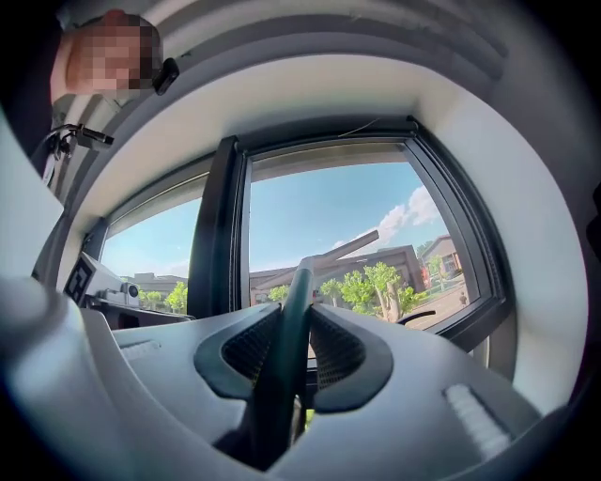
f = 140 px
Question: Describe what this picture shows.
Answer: A fisheye view from a gripper that faces a dark-framed window, with trees, buildings and a blue sky outside and a person's blurred face at the upper left.

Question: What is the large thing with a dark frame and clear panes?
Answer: A window

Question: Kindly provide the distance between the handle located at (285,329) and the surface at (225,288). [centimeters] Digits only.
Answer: 27.0

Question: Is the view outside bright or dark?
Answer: It is bright outside.

